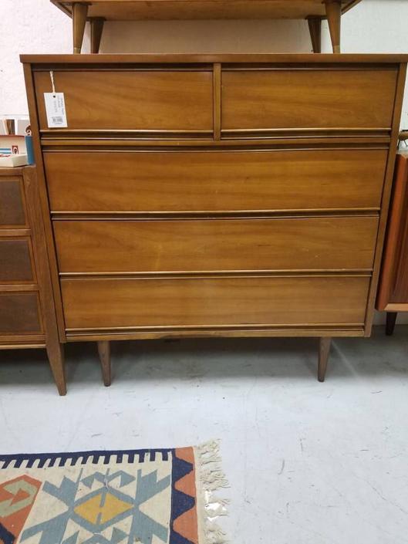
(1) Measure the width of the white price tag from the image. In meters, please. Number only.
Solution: 0.05
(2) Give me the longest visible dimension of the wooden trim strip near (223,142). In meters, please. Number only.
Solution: 0.91
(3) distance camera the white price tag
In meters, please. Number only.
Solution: 1.30
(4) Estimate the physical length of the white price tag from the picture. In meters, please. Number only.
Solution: 0.09
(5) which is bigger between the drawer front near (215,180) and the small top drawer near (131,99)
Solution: drawer front
